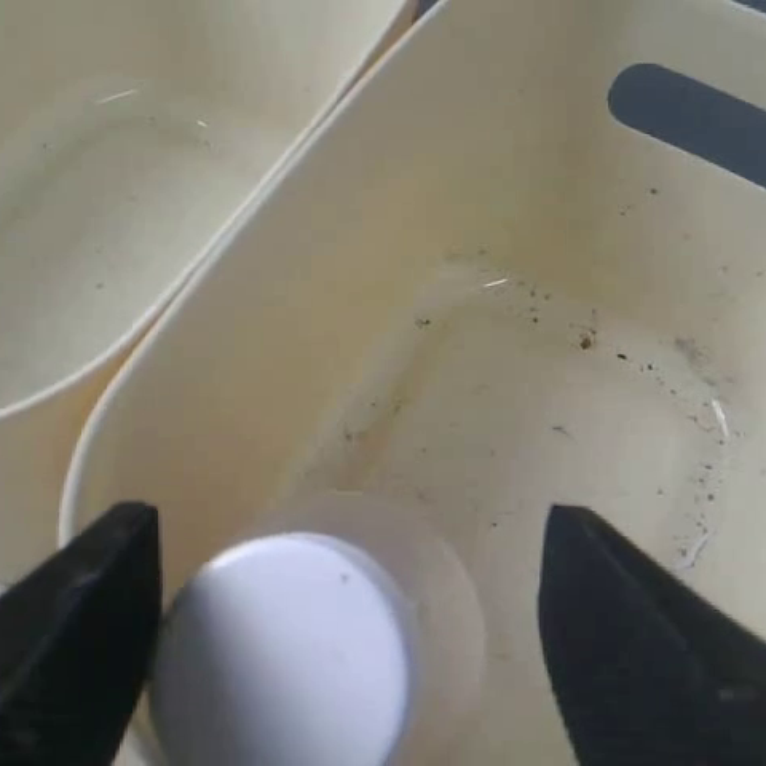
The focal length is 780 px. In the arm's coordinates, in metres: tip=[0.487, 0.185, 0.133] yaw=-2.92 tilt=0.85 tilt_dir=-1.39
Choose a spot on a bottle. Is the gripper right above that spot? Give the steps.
Bottle: pixel (284, 645)
Where the gripper would land: (320, 671)
Offset right in the image: about -0.010 m
Offset up in the image: about -0.015 m, after correcting for the viewing angle (in raw pixels, the point is above the landing spot)
Image right, in the arm's axes = (cos(yaw), sin(yaw)) = (cos(-2.92), sin(-2.92)) = (-0.976, -0.220)
Image up, in the arm's axes = (-sin(yaw), cos(yaw)) = (0.220, -0.976)
Move = offset right * image right + offset up * image up = -0.010 * (-0.976, -0.220) + (-0.015) * (0.220, -0.976) = (0.006, 0.017) m
New position = tip + move = (0.487, 0.185) + (0.006, 0.017) = (0.493, 0.202) m
Distance to move = sqrt(0.006^2 + 0.017^2) = 0.018 m
Lined up (within 0.02 m)? 0.018 < 0.02, so yes
